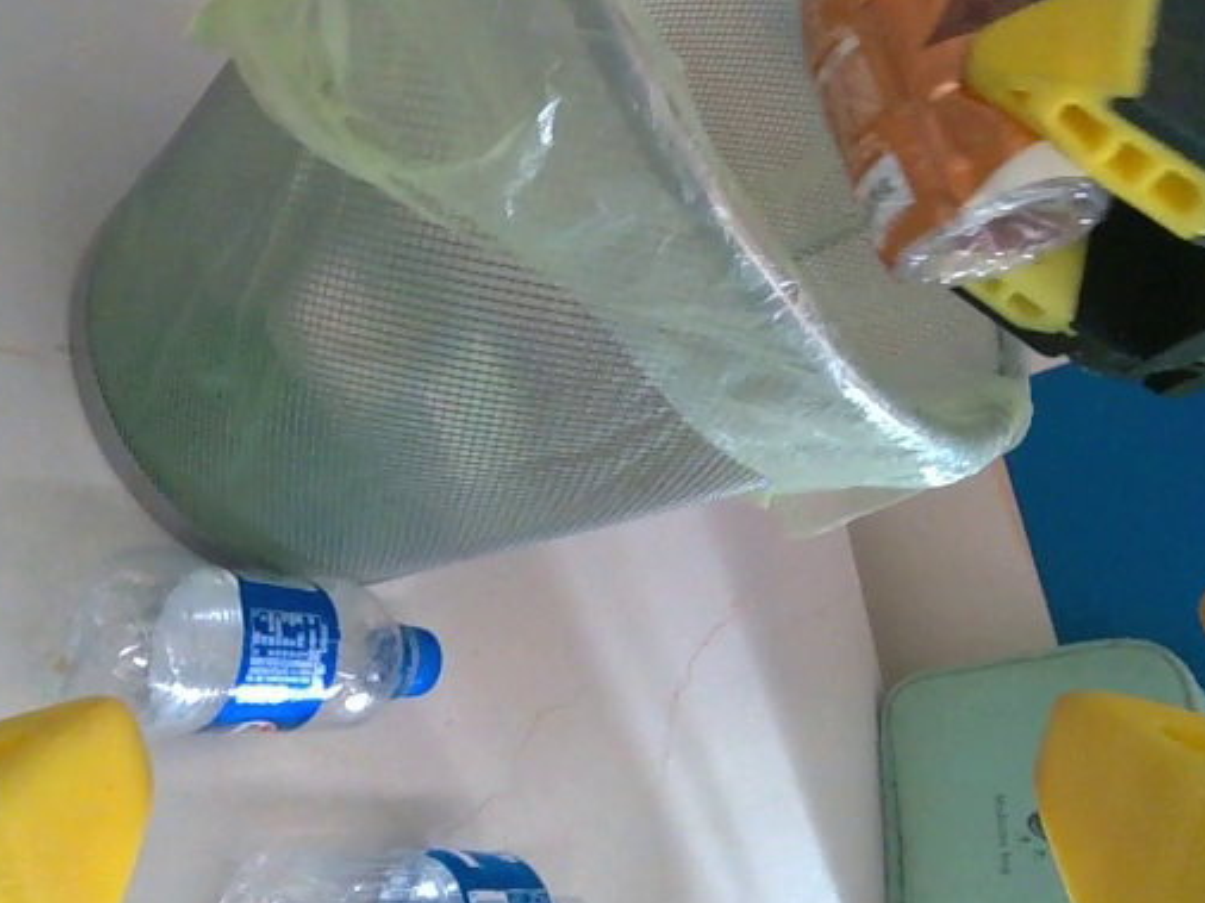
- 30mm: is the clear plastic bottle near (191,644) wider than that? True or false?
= True.
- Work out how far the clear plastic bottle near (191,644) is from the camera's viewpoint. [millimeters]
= 301
